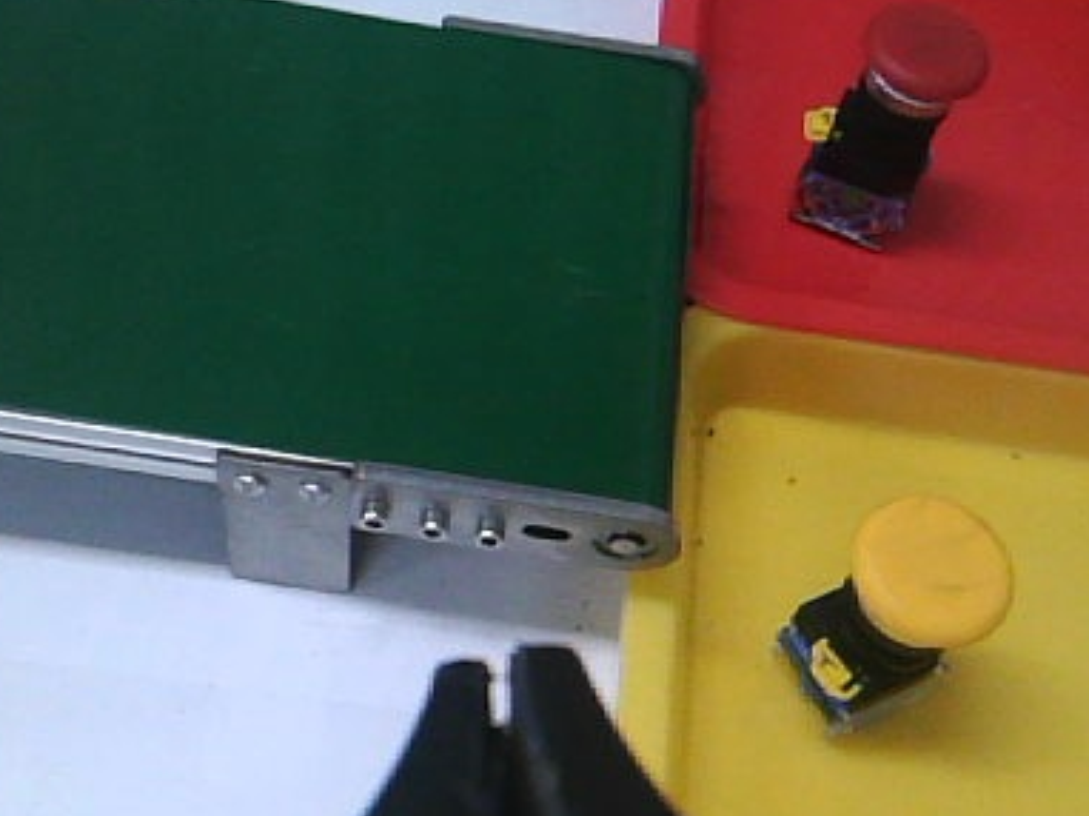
Question: Compared with panning right, does panning the camera left carry less or more chance of the yellow button @ column 933, row 572 blocking the middle of the view?
Answer: less

Question: Compared with panning right, does panning the camera left carry less or more chance of the yellow button @ column 933, row 572 blocking the middle of the view?
Answer: less

